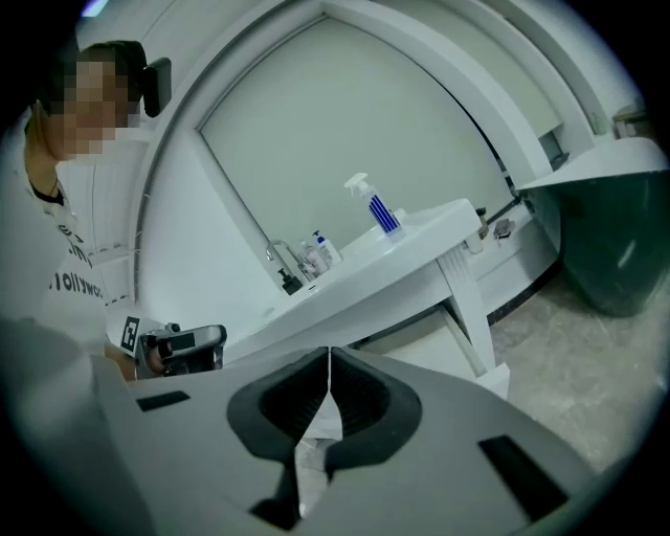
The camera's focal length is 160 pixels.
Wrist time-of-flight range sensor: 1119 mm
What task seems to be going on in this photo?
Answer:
The gripper seems to be holding a piece of white, paper-like material near a washbasin, perhaps to clean or tidy up.
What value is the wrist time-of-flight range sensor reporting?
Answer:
The wrist time-of-flight range sensor is reporting 1119 mm.
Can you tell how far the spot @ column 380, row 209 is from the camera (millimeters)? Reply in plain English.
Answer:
The spot @ column 380, row 209 sits 490 millimetres from the camera.
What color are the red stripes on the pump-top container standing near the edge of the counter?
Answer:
The stripes on that container are blue, not red.
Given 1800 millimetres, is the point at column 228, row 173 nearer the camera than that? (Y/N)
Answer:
Y
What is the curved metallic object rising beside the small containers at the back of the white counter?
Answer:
It appears to be a faucet.
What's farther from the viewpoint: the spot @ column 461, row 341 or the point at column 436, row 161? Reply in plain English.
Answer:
Out of the spot @ column 461, row 341 and the point at column 436, row 161, the one further from the camera is the point at column 436, row 161.
